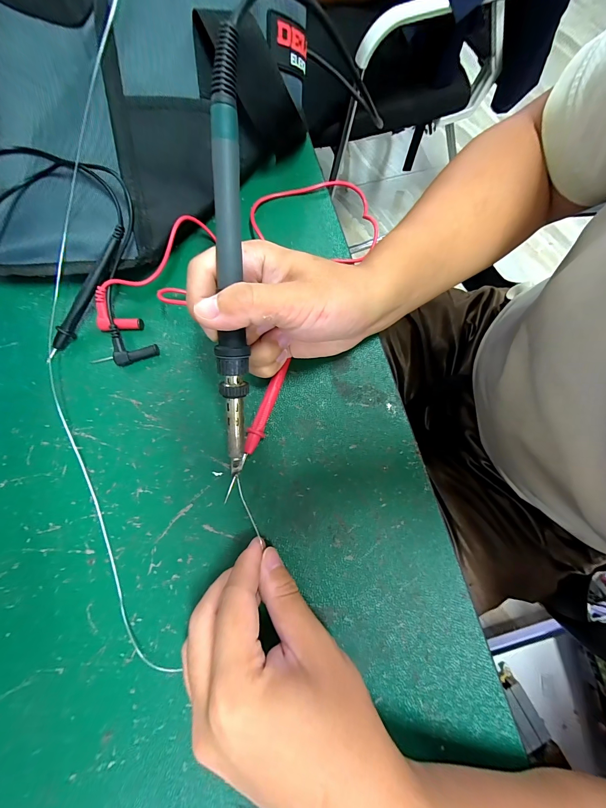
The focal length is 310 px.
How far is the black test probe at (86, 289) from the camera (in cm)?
25.3
